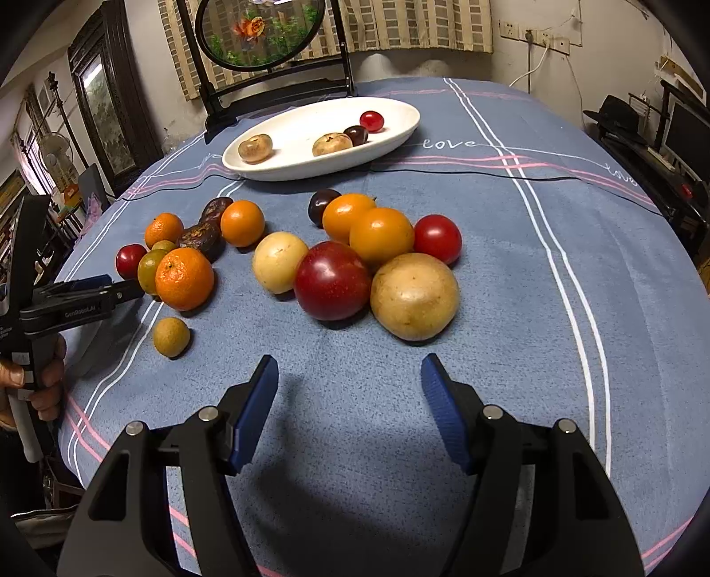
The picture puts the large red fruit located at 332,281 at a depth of 131 mm.
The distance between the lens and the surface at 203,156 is 423 mm.
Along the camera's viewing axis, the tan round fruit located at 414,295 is 122 mm out.
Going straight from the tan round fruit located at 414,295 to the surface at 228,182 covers 289 mm.
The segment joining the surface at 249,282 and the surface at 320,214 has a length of 73 mm.
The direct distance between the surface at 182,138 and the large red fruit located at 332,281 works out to 1726 mm.
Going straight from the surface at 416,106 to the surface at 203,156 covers 400 mm.
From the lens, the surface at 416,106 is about 375 mm away.
